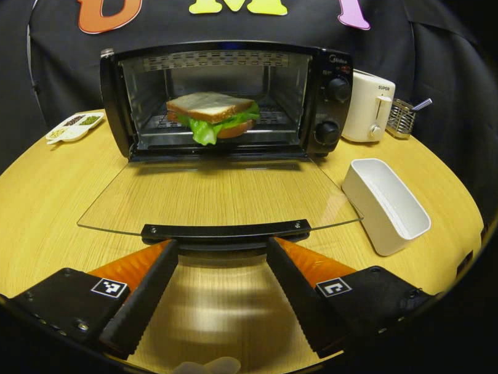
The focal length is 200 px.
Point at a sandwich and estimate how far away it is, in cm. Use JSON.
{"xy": [220, 116], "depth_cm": 22.4}
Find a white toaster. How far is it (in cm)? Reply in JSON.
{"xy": [373, 88], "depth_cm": 24.5}
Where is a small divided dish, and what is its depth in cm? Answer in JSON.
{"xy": [75, 127], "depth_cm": 37.7}
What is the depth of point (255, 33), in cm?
48.7
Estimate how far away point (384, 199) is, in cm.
19.6
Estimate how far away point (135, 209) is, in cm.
21.6
